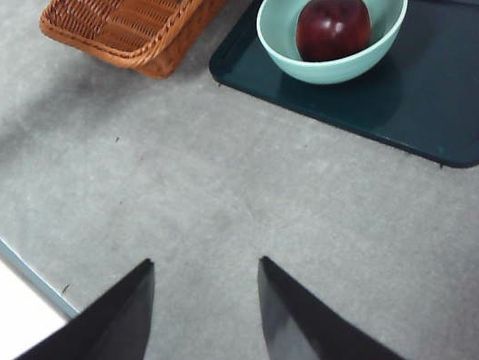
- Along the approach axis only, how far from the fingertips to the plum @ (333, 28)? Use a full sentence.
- The axial distance from the jaws to the plum @ (333, 28) is 24.5 cm.
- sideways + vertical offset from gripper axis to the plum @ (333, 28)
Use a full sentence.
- Move the gripper 10.3 cm to the right and 6.2 cm up.
